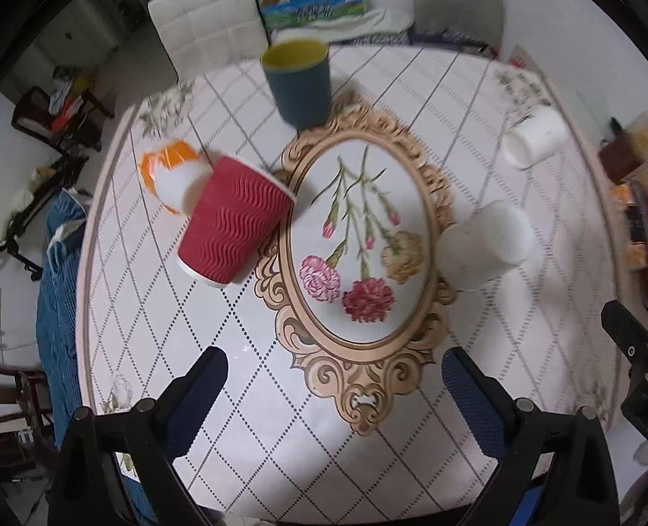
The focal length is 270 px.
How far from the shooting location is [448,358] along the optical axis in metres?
0.100

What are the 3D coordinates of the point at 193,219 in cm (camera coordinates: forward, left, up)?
(22.0, 12.0, 4.0)

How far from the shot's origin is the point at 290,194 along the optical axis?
0.234 m

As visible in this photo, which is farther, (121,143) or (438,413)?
(121,143)

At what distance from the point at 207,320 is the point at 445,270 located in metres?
0.259

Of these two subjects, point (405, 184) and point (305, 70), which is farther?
point (405, 184)

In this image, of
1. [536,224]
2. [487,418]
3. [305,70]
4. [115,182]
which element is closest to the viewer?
[487,418]

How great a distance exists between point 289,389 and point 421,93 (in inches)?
16.51

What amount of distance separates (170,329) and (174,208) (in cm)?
14.1

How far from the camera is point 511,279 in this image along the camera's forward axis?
9.63 inches

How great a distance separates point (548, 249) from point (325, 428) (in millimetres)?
339

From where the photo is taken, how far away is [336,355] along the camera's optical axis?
0.821 ft

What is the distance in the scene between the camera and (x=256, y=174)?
0.208 meters

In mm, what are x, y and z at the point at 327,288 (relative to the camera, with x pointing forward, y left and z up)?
(265, -3, -25)

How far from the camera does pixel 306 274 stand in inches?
10.64

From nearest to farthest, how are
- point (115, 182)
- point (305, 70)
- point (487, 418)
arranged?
point (487, 418)
point (305, 70)
point (115, 182)

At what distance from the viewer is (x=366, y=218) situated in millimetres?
276

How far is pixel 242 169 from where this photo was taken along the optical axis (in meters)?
0.207

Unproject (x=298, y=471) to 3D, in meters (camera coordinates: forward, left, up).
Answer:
(0.224, 0.031, -0.228)

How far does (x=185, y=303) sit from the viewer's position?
277 mm

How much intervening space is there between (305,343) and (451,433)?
0.189m

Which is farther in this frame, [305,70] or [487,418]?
[305,70]

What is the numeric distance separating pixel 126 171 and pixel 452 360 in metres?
0.497
